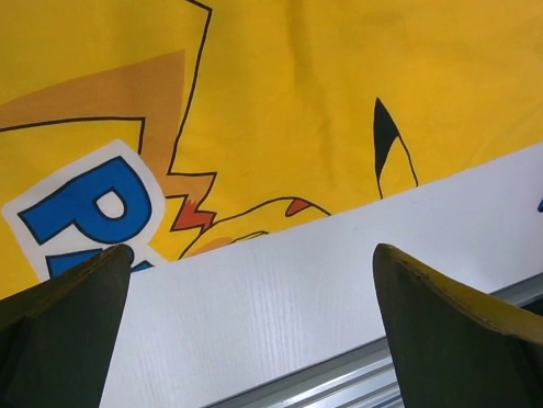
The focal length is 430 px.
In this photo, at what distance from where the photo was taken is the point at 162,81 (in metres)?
0.220

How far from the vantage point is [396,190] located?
0.329m

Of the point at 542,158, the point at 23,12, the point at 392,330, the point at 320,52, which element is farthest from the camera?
the point at 542,158

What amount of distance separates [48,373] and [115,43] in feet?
0.540

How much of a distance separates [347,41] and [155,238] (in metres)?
0.166

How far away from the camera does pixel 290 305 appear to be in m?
0.335

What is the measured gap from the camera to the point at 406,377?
0.398 feet

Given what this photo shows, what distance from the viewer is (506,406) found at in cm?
7.4

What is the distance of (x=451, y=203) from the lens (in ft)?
1.189

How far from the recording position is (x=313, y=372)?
1.257 ft

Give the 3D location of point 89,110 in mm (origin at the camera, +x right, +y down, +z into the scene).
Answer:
(-93, -48, 212)

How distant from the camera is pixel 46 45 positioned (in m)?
0.193

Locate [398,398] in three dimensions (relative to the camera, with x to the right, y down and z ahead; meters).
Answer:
(0.133, 0.204, 0.455)

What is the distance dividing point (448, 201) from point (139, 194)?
250 millimetres

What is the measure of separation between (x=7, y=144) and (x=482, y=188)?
0.351m

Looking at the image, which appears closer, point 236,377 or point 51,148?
point 51,148

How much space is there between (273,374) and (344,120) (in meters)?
0.219

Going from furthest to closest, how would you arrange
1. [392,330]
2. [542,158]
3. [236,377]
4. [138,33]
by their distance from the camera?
[542,158], [236,377], [138,33], [392,330]

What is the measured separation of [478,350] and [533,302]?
0.476 metres

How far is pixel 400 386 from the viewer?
0.414 feet

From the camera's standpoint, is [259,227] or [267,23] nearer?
[267,23]

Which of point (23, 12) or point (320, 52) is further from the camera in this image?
point (320, 52)

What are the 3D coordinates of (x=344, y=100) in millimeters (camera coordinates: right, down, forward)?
(46, -66, 274)
